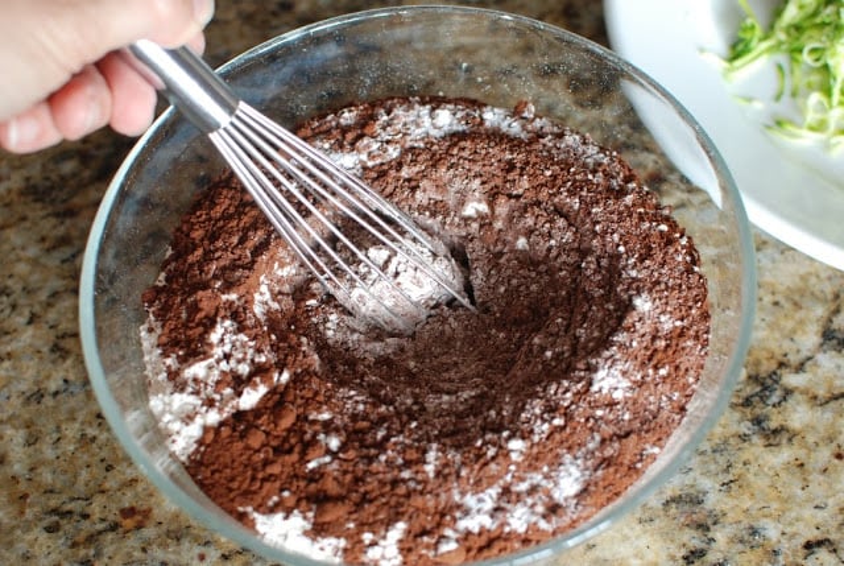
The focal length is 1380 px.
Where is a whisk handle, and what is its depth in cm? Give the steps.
Location: (186, 83)
Endpoints: (135, 42), (231, 118)
Size in the image = √((231 − 135)² + (118 − 42)²) = 122 px
True size ≈ 4.2 cm
Distance from the camera = focal length × true size / size in the image = 1380 × 4.2 / 122 = 47.5 cm
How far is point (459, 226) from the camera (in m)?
0.56
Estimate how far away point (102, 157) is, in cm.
63.8
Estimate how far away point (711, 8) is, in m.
0.66
